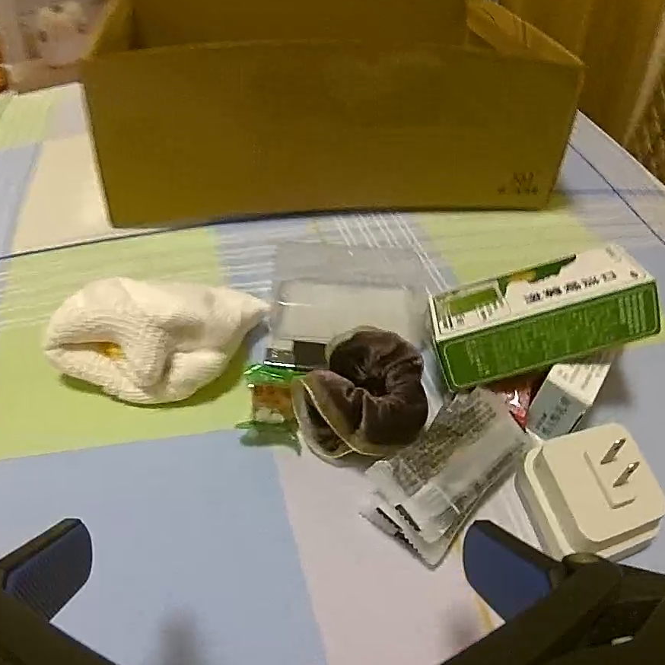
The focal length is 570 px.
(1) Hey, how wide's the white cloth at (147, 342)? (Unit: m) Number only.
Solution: 0.058
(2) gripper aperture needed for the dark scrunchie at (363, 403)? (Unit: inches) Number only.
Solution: 2.3
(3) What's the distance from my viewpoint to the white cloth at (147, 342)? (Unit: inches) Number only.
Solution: 9.9
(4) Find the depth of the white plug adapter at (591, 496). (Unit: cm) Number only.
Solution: 21.8
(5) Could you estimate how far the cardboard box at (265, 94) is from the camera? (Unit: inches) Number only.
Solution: 12.1
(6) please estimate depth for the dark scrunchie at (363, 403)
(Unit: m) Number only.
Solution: 0.240
